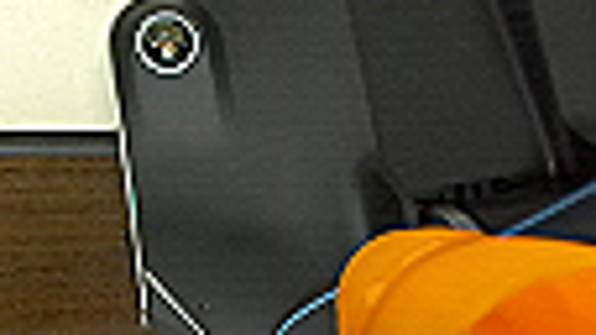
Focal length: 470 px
Report the depth value at the orange bowl near (525,316). Answer: 7.0 inches
What's the range from the camera to the point at (169,175)? Answer: 16.1 inches
In this picture, how far from the camera is the point at (149,102)? Answer: 16.3 inches
Tell me the distance between the camera and the point at (159,248). Answer: 15.7 inches
How far from the camera would you say the point at (530,133) is? Answer: 19.5 inches
Is the point at (331,18) in excess of 8 inches from the lens? Reply YES or NO. Answer: YES
Say the depth of the point at (347,123). Answer: 17.1 inches
